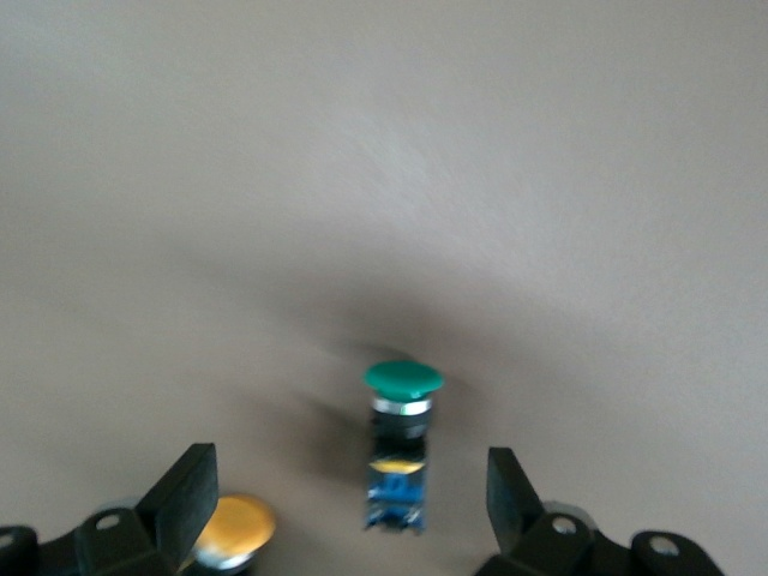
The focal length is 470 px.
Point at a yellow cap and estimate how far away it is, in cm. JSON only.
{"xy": [234, 528], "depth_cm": 24.3}
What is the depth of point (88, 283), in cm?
26.2
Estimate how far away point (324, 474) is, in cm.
26.3
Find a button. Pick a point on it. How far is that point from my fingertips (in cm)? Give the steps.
Where the fingertips would meet: at (356, 459), depth: about 16.4 cm
Button: at (403, 382), depth: about 22.8 cm
Ahead = object depth - fingertip depth = 22.8 - 16.4 = 6.4 cm
Right of the fingertips: about 1.9 cm
Down from the fingertips: about -1.4 cm
Straight-line distance = sqrt(ahead^2 + right^2 + down^2) = sqrt(6.4^2 + 1.9^2 + (-1.4)^2) = 6.8 cm
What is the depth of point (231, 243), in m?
0.253
